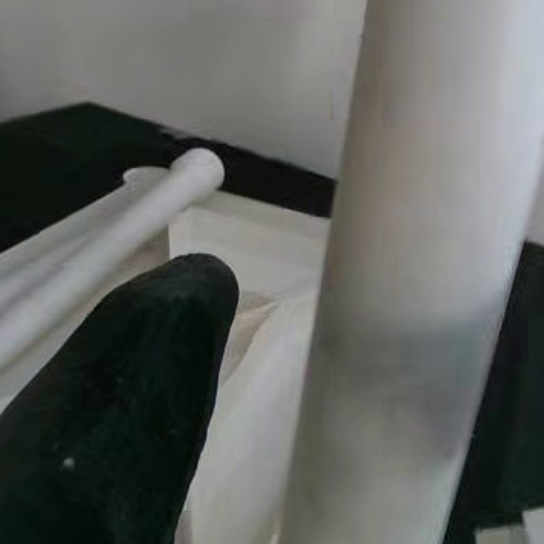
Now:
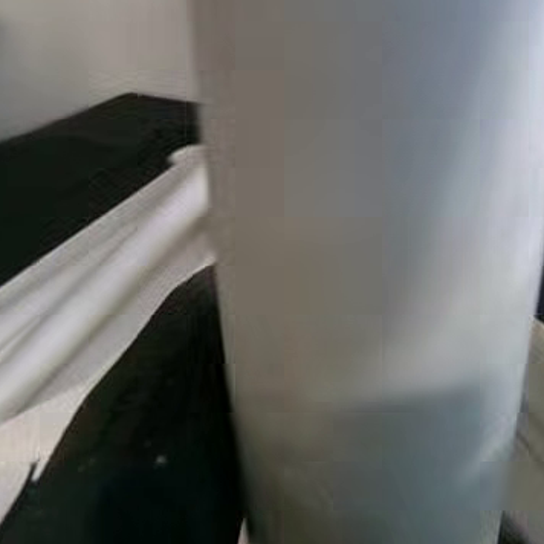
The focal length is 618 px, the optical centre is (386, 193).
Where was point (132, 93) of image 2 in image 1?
[89, 103]
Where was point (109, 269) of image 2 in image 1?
[60, 277]
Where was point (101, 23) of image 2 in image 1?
[70, 32]
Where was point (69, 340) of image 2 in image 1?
[14, 340]
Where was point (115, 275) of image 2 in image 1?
[65, 284]
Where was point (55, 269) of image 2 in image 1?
[5, 271]
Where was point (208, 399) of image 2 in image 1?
on the gripper
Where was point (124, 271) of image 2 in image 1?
[74, 280]
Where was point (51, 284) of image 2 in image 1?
[0, 285]
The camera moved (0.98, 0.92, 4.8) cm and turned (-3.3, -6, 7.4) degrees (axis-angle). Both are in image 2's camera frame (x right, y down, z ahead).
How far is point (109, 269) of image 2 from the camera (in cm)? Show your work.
Same point in image 1: (60, 277)
Lens distortion: small
Without the rotation = (60, 277) rotated by (3.3, 6, -7.4) degrees = (151, 273)
Disparity in x = 151 - 109 = 42 px
Pixels from centre = 151 - 386 = -235 px
Depth = (focal length × move right - pixels from centre × move ahead) / disparity = (618 × 0.98 - (-235) × 4.8) / 42 = (605.64 - (-1128)) / 42 = 1733.64 / 42 = 41.3 cm
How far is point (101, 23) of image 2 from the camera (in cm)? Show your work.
Same point in image 1: (70, 32)
Lens distortion: small
Without the rotation = (70, 32) rotated by (3.3, 6, -7.4) degrees = (124, 39)
Disparity in x = 124 - 101 = 23 px
Pixels from centre = 124 - 386 = -262 px
Depth = (focal length × move right - pixels from centre × move ahead) / disparity = (618 × 0.98 - (-262) × 4.8) / 23 = (605.64 - (-1257.6)) / 23 = 1863.24 / 23 = 81.0 cm
